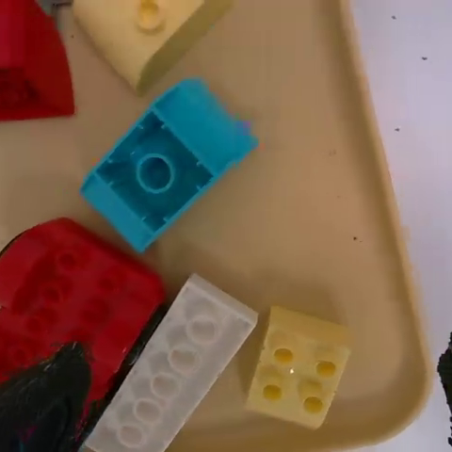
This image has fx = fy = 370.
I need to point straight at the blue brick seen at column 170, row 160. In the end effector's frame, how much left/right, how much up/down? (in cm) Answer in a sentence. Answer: In the gripper frame, pointing the fingers straight at the blue brick seen at column 170, row 160 calls for a shift of 3.1 cm left and 3.8 cm up.
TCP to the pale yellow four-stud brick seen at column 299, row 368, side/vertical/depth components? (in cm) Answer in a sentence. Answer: You'd move 1.5 cm right, 3.8 cm down and 3.4 cm forward.
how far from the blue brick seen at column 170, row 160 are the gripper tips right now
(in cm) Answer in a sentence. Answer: The blue brick seen at column 170, row 160 is 7.3 cm away.
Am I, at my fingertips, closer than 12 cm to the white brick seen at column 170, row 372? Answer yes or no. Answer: Yes.
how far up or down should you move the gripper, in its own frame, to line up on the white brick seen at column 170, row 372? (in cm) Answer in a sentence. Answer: In the gripper's frame, the vertical correction needed to align with the white brick seen at column 170, row 372 is 4.8 cm down.
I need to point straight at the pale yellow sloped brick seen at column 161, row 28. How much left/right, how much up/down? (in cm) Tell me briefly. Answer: 3.2 cm left and 7.9 cm up, then it's aligned.
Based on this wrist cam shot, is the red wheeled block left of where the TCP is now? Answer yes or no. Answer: Yes.
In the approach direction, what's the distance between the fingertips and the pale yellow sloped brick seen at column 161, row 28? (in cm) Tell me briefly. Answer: 6.4 cm in the pointing direction.
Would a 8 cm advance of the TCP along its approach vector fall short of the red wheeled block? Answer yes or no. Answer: No.
